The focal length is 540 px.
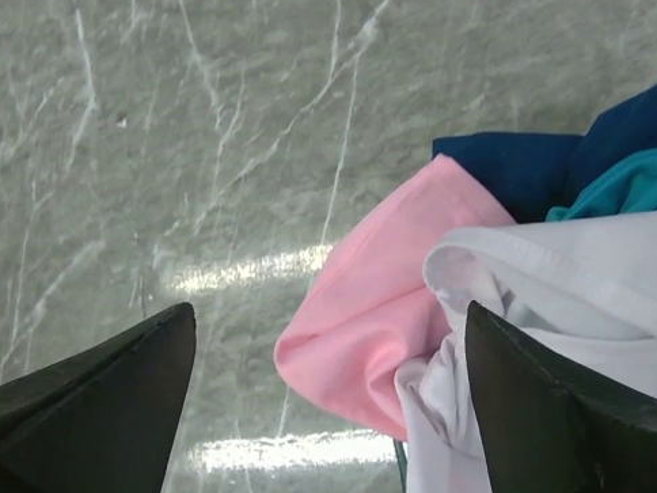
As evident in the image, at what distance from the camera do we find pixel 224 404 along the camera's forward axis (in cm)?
42.9

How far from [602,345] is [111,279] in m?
0.394

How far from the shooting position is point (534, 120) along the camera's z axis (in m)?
0.370

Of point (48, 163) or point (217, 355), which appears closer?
point (217, 355)

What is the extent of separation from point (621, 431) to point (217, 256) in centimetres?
39.8

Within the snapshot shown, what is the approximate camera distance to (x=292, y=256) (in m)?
0.420

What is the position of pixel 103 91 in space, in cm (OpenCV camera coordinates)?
(-20.5, -14.1, 49.3)

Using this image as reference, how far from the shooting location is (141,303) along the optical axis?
0.461 metres

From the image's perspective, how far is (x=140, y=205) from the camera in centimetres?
47.0

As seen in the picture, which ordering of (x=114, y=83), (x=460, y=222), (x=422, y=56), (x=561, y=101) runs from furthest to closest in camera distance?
(x=114, y=83), (x=422, y=56), (x=561, y=101), (x=460, y=222)

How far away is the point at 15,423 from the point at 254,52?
417 millimetres

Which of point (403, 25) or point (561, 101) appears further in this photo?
point (403, 25)

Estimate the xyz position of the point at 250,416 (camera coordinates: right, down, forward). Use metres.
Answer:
(-0.061, 0.134, 0.421)

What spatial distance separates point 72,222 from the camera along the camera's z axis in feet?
1.615

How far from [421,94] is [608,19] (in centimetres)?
13.6

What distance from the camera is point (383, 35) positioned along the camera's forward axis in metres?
0.411

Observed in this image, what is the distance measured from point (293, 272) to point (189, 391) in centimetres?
13.4

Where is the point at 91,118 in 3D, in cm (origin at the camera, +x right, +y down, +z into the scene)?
(-21.7, -11.7, 49.5)

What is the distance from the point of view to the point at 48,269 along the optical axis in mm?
497

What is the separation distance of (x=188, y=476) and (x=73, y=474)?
0.387m

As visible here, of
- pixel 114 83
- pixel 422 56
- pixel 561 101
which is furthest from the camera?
pixel 114 83

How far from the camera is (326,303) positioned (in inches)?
11.61

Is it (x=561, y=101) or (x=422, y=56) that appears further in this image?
(x=422, y=56)
